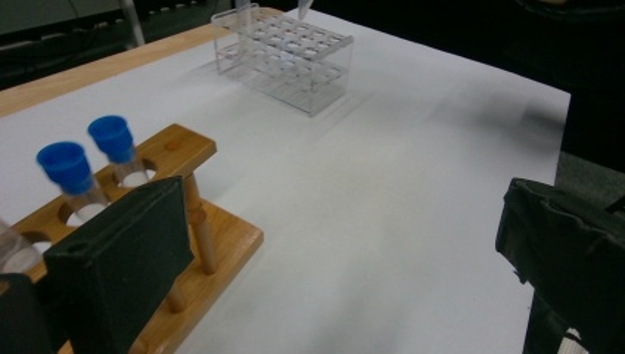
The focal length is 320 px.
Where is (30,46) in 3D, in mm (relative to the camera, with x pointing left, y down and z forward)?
(1492, -692, 1680)

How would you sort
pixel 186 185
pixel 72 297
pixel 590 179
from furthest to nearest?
pixel 590 179, pixel 186 185, pixel 72 297

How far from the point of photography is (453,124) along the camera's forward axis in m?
0.389

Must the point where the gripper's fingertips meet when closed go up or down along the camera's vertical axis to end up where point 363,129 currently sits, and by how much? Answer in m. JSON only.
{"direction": "up", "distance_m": 0.063}

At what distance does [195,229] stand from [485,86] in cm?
46.0

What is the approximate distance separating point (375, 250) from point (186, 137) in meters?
0.161

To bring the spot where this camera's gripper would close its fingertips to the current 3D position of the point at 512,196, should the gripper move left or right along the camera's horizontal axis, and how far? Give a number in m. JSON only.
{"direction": "right", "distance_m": 0.040}

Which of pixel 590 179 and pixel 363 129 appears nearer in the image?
pixel 363 129

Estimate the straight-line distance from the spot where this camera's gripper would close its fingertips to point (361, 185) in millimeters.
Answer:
194

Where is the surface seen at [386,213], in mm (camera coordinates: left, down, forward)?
(-65, 31, 281)

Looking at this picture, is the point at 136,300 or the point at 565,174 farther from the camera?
the point at 565,174

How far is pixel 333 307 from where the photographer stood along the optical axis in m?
0.217

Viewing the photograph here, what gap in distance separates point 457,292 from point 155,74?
424mm

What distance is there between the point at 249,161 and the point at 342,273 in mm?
144

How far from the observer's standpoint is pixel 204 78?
420 mm

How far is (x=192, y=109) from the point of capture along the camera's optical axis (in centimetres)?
36.8

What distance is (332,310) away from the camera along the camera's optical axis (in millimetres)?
216

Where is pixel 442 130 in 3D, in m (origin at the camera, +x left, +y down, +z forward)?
(-0.154, -0.056, 0.377)

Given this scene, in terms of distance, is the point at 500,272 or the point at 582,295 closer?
the point at 582,295

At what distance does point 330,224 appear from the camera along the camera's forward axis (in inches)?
10.51

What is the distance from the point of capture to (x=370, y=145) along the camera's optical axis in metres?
0.348

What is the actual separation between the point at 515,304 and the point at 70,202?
27.9cm

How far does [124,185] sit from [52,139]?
8.67 inches

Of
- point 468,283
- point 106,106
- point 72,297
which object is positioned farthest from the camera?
point 106,106

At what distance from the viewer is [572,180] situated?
1.287 metres

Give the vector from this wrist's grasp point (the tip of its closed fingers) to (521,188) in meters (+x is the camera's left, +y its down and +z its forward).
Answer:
(-0.041, -0.005, -0.037)

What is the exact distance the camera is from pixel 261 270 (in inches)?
9.15
